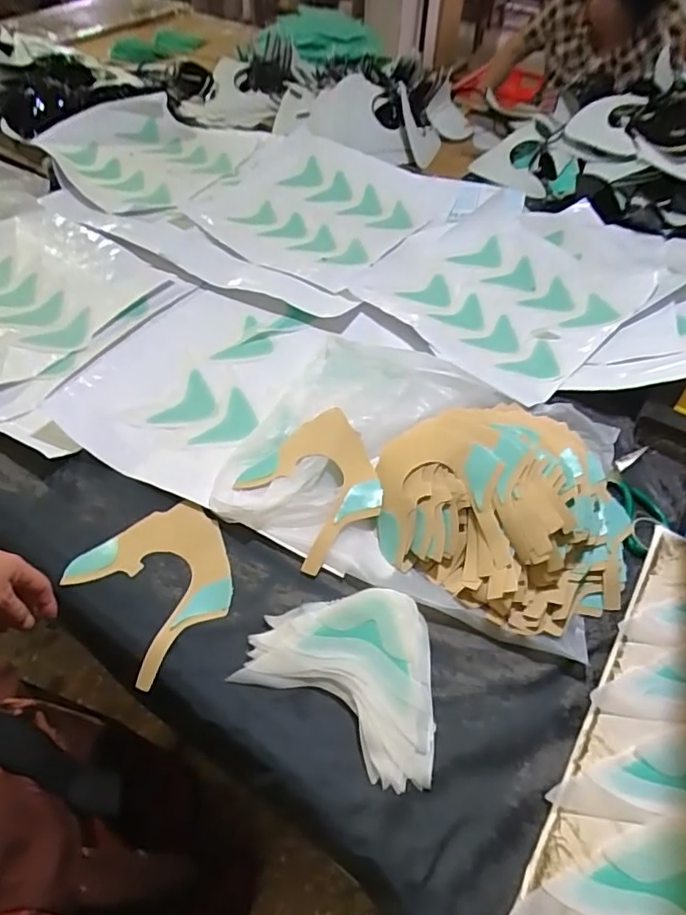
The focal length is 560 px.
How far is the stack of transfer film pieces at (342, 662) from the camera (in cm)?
55.7
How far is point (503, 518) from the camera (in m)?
0.627
